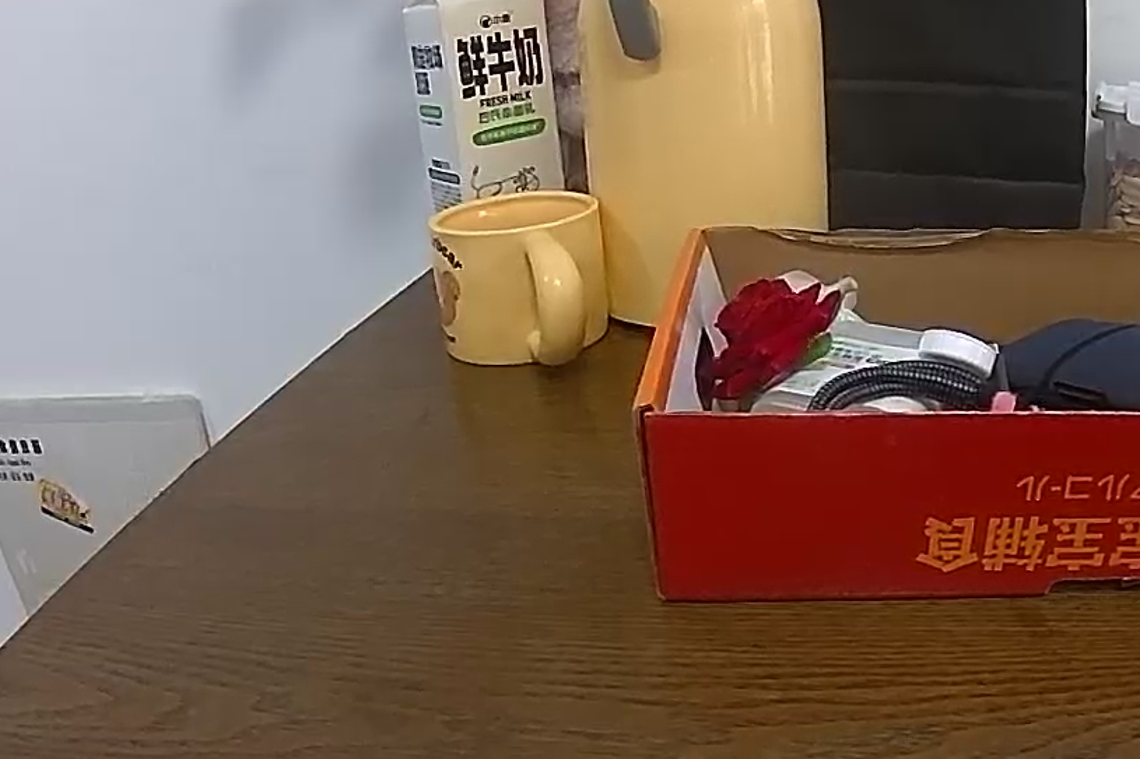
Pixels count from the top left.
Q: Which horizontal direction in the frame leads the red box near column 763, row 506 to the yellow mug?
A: left
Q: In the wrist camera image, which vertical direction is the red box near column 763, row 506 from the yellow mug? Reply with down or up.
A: down
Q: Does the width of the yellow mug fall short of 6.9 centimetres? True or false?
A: false
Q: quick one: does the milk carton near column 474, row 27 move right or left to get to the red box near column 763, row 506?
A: right
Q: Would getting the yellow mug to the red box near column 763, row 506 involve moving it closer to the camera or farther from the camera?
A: closer
